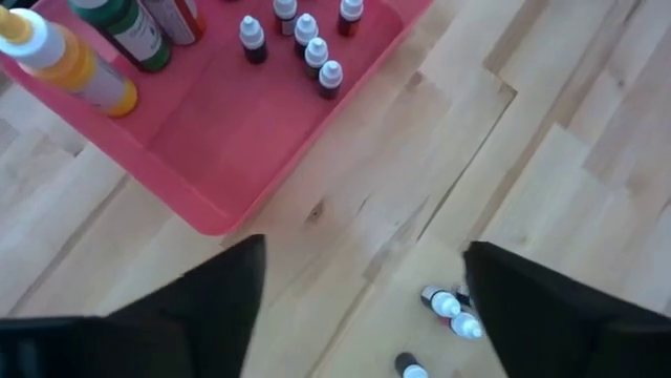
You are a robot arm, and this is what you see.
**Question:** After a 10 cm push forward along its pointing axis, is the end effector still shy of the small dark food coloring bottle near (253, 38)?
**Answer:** yes

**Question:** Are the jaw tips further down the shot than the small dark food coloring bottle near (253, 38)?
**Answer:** Yes.

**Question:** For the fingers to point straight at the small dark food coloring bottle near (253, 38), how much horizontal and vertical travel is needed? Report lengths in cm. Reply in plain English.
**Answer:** The end effector points straight at the small dark food coloring bottle near (253, 38) after shifting 7.4 cm to the left and 7.7 cm up.

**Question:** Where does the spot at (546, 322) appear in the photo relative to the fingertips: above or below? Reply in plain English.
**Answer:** The spot at (546, 322) appears below the fingertips in the photo.

